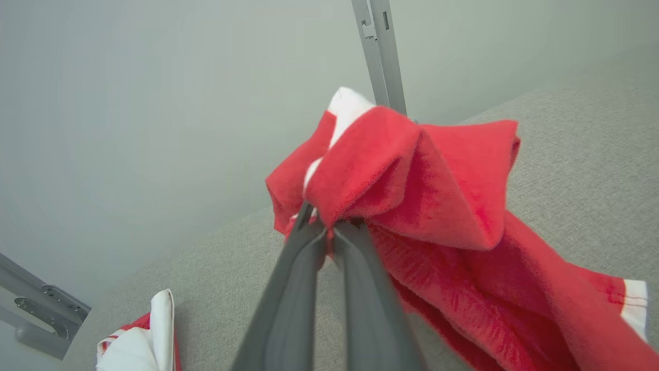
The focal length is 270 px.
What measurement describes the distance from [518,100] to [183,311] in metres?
0.54

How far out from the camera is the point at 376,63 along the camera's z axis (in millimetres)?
605

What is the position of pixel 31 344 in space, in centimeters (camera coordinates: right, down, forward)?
(-66.7, 35.9, 54.8)

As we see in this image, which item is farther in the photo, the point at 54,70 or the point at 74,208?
the point at 74,208

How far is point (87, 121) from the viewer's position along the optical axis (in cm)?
49.8

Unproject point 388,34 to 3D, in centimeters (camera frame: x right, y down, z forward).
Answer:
(13.0, -33.0, 57.8)

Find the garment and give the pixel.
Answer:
(436, 189)

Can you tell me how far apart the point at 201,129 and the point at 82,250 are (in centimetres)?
45.0

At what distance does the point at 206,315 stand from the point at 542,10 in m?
0.93

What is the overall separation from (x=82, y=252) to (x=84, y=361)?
484mm

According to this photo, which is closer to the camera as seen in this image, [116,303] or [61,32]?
[116,303]

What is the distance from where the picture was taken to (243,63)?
1.728ft

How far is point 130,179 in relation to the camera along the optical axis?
58.4cm

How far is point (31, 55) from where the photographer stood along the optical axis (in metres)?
0.42

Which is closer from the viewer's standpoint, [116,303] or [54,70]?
[116,303]

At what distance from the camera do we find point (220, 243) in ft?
1.21

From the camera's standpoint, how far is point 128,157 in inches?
21.94

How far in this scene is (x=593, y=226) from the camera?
0.730ft
